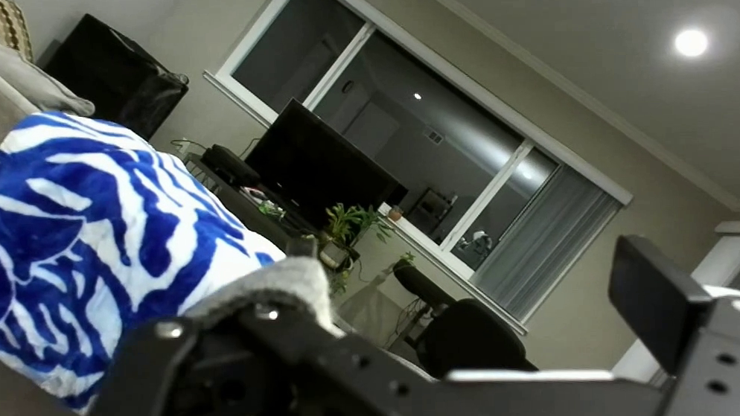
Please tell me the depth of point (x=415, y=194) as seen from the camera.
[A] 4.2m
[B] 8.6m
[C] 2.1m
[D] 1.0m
A

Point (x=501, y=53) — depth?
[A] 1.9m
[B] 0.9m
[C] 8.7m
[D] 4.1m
D

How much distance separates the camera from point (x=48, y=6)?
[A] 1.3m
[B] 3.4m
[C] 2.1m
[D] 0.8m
B

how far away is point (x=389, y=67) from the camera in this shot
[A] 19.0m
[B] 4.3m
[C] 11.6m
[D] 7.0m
B

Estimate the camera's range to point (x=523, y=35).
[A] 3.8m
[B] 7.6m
A

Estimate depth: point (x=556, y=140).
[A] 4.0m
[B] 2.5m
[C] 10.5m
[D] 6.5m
A

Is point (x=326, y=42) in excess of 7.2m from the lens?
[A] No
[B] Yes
A

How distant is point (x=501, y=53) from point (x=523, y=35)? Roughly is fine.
0.3m.

